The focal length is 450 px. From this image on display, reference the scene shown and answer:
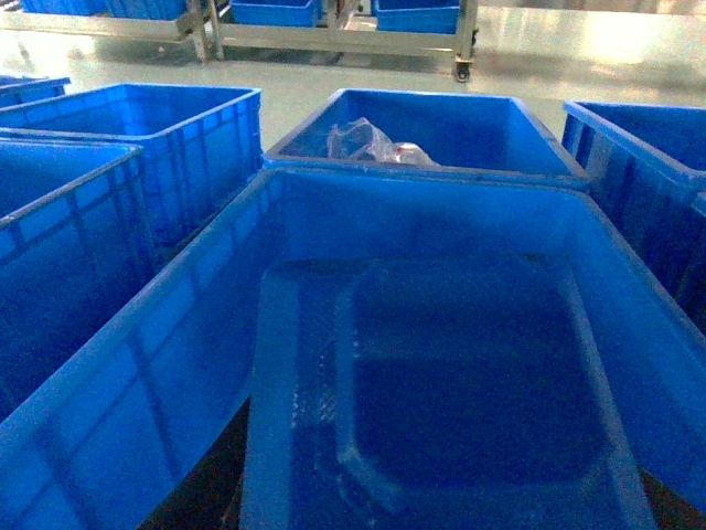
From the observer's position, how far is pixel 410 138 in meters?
0.91

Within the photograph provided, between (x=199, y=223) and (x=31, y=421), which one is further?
(x=199, y=223)

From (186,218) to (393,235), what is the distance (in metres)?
0.35

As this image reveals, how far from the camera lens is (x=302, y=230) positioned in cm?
49.5

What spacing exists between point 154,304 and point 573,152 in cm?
75.4

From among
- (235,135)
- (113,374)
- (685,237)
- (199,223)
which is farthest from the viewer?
(235,135)

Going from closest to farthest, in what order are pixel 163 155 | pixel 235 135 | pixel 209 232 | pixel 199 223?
pixel 209 232, pixel 163 155, pixel 199 223, pixel 235 135

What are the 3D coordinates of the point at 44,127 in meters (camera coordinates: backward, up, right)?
(-0.757, 0.253, -0.551)

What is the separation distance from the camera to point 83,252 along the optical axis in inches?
17.19

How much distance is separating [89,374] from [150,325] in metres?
0.05

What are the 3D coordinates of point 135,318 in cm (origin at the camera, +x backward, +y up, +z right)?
(-24.5, -2.5, -12.7)

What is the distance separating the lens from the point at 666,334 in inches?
10.27

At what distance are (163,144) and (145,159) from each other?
6.5cm

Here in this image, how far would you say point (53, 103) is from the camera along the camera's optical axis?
77.3 centimetres

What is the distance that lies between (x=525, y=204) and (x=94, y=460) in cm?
41.6

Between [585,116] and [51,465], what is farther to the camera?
[585,116]

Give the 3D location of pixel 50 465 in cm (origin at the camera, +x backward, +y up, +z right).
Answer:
(-18.8, -8.2, -13.4)

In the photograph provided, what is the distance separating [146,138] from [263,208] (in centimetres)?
23.9

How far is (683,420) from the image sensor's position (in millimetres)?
239

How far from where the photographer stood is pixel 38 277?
38.2 cm

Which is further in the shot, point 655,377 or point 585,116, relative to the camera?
point 585,116

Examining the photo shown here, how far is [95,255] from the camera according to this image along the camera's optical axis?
1.491 feet

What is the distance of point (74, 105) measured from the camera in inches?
32.10
